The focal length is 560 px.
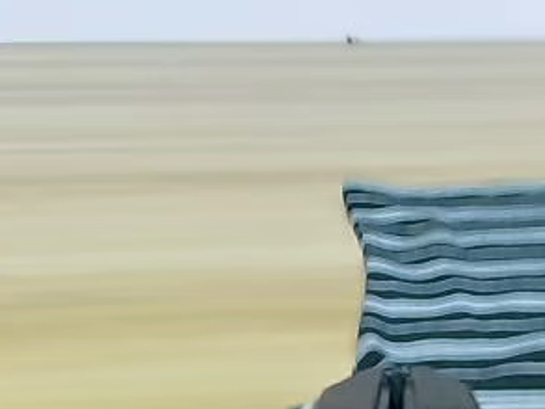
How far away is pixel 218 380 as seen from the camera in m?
0.206

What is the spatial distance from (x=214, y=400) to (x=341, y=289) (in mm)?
81

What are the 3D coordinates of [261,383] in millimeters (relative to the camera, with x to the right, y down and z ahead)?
(-5, 65, 201)

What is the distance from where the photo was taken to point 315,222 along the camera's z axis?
12.22 inches

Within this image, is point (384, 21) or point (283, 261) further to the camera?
point (384, 21)

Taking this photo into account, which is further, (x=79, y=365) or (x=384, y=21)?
(x=384, y=21)

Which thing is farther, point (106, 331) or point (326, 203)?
point (326, 203)

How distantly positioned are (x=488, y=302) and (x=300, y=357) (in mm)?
86

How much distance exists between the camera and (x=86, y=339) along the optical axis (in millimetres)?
237

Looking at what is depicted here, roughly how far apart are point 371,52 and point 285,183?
332mm

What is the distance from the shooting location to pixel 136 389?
0.206 m

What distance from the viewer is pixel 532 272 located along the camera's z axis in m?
0.244

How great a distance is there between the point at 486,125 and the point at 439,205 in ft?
0.513

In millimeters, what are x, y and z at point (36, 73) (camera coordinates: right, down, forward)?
(-212, -113, 608)

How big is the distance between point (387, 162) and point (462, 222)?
0.101 meters

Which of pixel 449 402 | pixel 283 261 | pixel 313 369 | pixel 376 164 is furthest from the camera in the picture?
pixel 376 164

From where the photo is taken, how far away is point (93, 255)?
0.981 ft

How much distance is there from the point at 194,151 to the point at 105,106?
13.4cm

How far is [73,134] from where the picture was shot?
18.23 inches

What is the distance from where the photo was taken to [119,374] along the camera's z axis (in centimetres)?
21.5

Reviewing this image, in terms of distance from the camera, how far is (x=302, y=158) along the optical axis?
39.6 centimetres

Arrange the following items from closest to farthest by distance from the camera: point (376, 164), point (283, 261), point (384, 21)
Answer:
point (283, 261)
point (376, 164)
point (384, 21)

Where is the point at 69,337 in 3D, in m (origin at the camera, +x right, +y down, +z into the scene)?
(-0.081, 0.054, 0.239)
